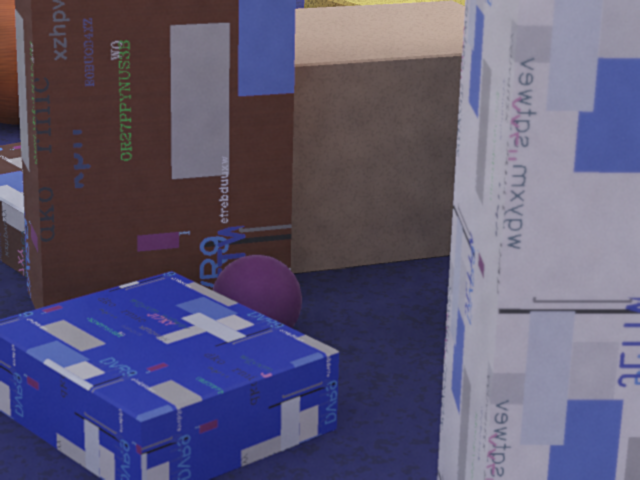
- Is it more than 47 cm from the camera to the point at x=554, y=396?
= no
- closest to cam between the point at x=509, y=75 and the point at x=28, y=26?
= point at x=509, y=75
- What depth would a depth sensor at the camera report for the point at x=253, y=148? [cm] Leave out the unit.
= 52.7
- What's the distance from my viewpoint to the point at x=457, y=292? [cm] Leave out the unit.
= 38.0
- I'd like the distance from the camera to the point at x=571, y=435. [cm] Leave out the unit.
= 33.4
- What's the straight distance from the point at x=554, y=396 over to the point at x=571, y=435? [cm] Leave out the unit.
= 1.1
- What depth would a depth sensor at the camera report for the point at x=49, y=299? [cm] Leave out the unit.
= 52.2
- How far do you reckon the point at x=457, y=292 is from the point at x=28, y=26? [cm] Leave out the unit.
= 19.2
